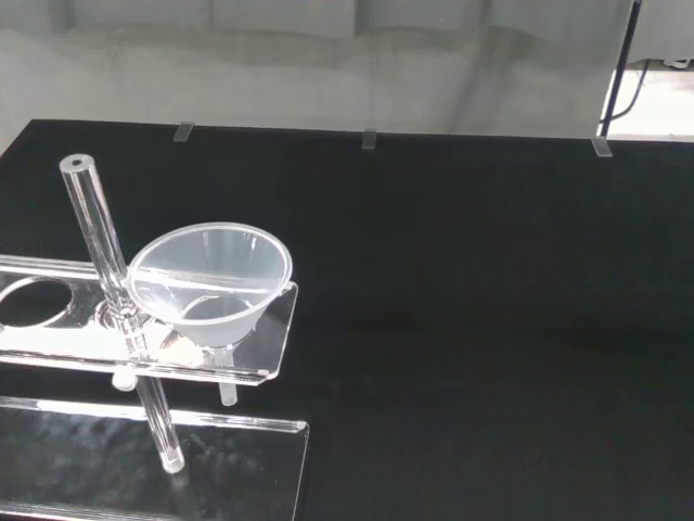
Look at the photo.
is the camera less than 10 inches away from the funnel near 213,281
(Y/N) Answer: N.
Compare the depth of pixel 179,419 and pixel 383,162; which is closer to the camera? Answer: Pixel 179,419.
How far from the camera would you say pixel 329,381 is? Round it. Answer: Approx. 23 inches.
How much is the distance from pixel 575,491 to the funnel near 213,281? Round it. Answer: Approx. 13 inches.
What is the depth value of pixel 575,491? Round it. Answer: Approx. 20 inches.
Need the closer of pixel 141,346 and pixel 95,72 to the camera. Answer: Pixel 141,346.
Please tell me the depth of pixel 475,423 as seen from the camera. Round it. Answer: Approx. 22 inches.
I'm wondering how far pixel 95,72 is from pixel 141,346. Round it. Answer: Approx. 42 inches.
